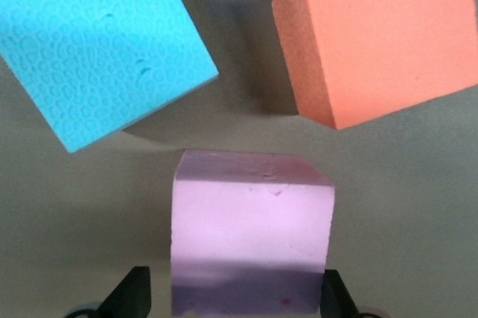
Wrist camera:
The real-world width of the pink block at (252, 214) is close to 6.4 centimetres.
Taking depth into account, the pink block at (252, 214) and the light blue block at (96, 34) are 8.3 centimetres apart.
